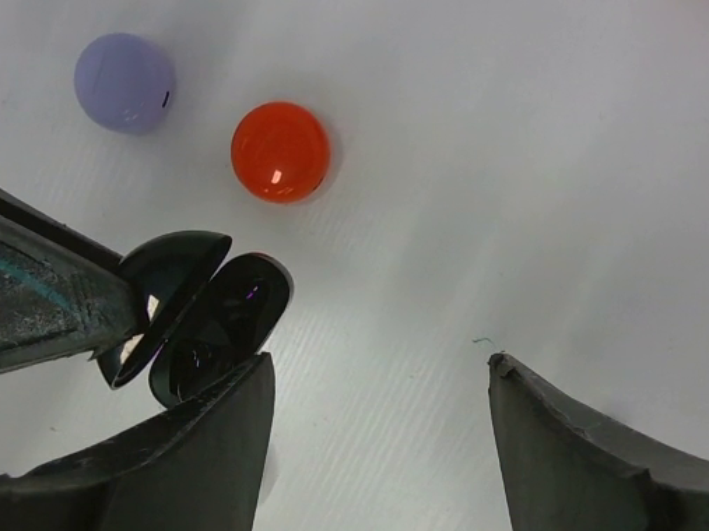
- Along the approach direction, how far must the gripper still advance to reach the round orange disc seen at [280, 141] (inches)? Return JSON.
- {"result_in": 5.7}
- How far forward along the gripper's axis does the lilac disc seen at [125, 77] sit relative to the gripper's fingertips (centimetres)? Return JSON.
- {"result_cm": 18.0}
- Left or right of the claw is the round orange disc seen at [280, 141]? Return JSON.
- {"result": "left"}
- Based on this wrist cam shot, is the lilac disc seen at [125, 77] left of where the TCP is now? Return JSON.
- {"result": true}
